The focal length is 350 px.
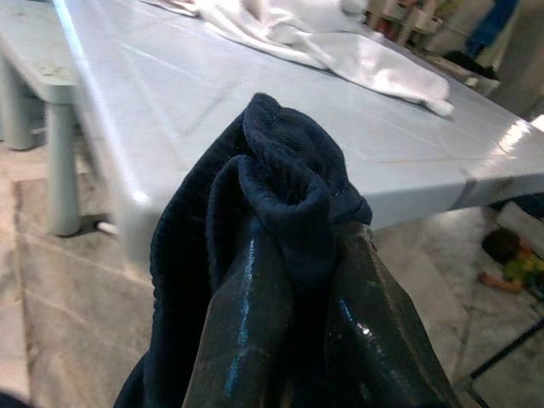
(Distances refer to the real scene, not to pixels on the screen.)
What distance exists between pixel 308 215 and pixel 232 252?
2.8cm

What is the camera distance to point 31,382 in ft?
2.411

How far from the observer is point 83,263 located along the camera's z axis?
3.086ft

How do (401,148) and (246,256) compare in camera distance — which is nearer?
(246,256)

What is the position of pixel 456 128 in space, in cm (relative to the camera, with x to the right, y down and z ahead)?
(24.5, -10.2, 46.3)

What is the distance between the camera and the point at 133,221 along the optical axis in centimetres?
16.2

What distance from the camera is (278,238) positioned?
0.066 m

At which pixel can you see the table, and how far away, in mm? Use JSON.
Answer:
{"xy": [169, 111], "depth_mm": 235}

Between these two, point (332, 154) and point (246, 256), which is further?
point (332, 154)

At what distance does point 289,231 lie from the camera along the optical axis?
0.208 ft

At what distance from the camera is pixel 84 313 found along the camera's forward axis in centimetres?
85.9

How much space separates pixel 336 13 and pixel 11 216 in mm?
1023

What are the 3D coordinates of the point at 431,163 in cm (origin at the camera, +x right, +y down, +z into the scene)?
(15.5, -4.0, 34.2)

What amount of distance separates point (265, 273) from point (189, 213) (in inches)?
1.60

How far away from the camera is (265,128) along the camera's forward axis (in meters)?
0.089

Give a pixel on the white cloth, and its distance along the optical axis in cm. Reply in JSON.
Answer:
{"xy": [340, 42], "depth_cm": 44.9}

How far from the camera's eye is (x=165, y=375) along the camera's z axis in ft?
0.301

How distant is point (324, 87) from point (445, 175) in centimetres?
17.2

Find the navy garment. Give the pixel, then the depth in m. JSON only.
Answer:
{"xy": [280, 178], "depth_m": 0.076}

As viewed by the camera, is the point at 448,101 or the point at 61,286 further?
the point at 61,286
